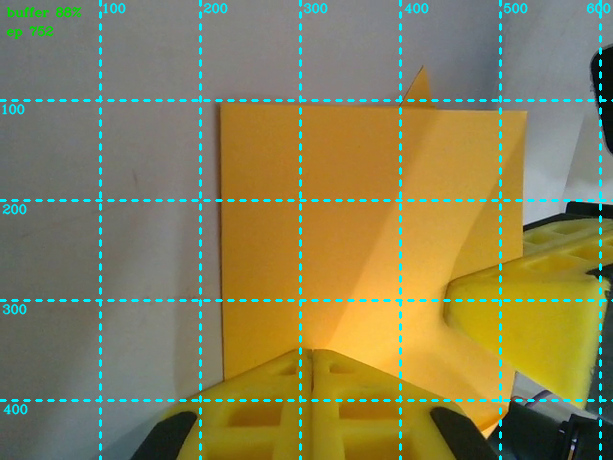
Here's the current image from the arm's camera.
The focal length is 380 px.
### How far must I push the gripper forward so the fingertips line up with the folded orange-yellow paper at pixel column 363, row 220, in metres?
roughly 0.012 meters

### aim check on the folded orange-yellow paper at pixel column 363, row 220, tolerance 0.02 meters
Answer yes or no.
no

